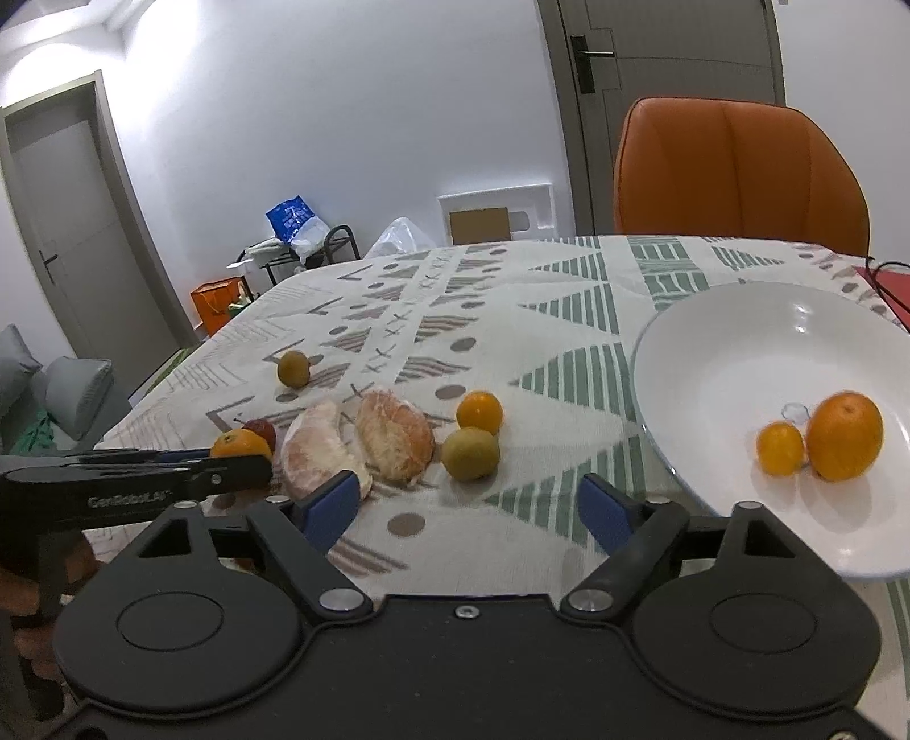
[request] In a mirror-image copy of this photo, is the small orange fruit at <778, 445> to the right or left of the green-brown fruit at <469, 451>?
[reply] left
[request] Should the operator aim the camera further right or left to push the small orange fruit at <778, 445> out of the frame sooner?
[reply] left
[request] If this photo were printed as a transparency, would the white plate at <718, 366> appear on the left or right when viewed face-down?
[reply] left
